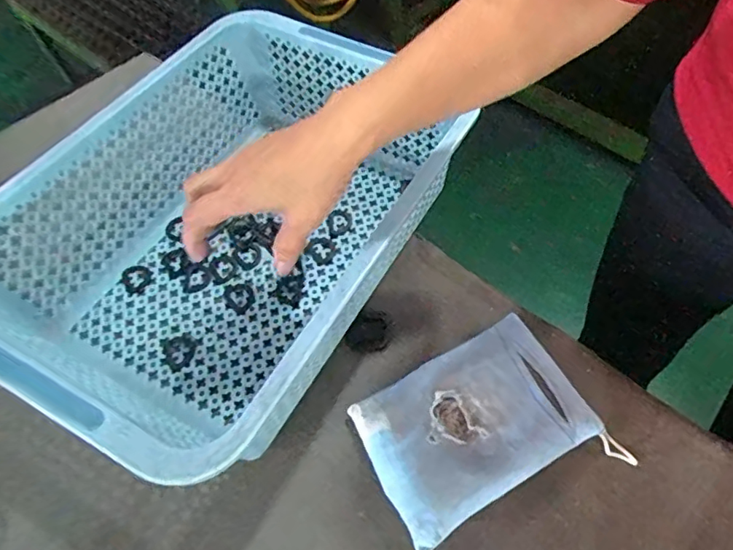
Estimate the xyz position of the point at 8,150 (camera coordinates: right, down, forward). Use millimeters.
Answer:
(-405, -148, 686)

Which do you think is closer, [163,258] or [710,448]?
[710,448]

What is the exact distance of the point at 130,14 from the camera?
1.21m

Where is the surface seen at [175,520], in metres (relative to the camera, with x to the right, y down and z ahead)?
(-0.135, 0.178, 0.441)

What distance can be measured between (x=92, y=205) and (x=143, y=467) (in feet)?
0.91

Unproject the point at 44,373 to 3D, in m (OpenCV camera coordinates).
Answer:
(-0.194, 0.059, 0.376)

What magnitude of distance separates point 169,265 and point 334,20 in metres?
1.22

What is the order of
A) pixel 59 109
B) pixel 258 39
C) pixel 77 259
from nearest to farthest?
1. pixel 77 259
2. pixel 258 39
3. pixel 59 109

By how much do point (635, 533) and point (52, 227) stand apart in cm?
52.5

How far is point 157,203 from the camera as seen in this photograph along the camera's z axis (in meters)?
0.57

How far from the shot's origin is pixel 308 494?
17.09 inches

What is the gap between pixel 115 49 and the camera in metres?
1.23

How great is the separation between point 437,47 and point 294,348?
0.700 feet

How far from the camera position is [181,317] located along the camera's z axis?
52.3 centimetres

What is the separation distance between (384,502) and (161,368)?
0.723 ft

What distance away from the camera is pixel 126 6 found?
1.18m

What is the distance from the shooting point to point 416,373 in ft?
1.46

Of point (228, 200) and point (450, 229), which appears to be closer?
point (228, 200)

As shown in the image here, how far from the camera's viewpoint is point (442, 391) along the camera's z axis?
424 mm

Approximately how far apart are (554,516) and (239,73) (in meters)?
0.53

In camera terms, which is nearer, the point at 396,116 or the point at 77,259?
the point at 396,116

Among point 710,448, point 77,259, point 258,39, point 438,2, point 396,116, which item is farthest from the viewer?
point 438,2

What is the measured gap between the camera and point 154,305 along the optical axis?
0.53 meters
